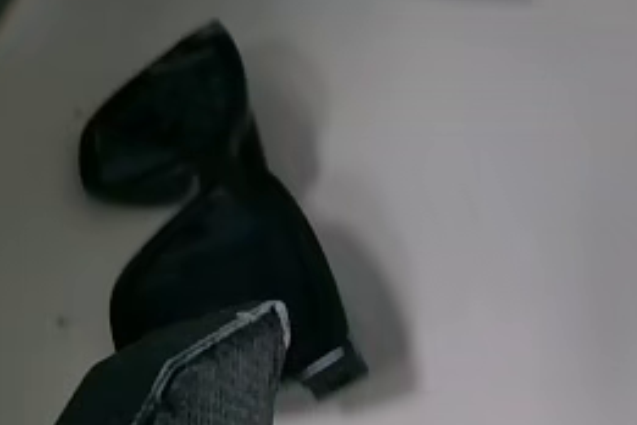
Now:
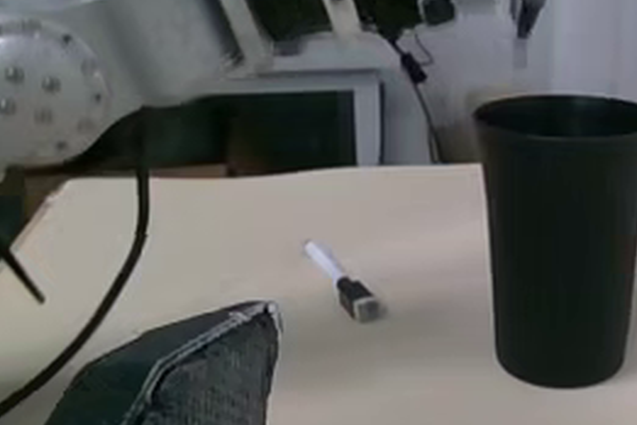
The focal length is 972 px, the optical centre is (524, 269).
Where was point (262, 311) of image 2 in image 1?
on the gripper
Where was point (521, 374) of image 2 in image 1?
out of view
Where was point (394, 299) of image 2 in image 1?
out of view
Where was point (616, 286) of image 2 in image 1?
out of view
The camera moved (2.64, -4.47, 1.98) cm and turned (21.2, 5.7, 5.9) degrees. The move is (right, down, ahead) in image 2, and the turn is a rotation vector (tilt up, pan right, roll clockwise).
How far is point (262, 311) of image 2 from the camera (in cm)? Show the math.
Same point in image 1: it moves with the camera, so can't triangulate
Estimated depth ≈ 9.7 cm
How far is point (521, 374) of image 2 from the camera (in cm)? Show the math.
Same point in image 1: out of view, so can't triangulate
Estimated depth ≈ 42.8 cm
